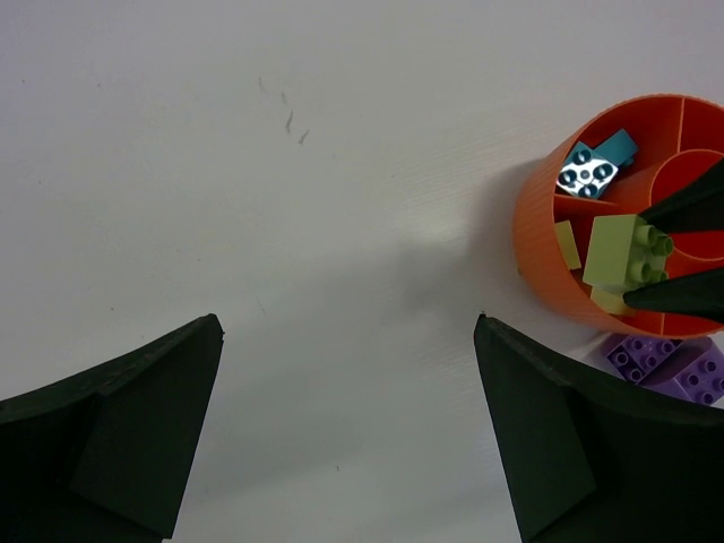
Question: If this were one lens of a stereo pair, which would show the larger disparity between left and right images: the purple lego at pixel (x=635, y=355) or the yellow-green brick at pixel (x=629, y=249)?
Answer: The yellow-green brick

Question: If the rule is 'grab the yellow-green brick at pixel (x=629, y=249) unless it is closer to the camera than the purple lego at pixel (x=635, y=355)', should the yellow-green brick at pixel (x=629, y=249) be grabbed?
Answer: No

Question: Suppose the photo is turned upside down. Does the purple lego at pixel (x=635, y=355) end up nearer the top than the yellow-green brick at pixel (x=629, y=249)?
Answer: Yes

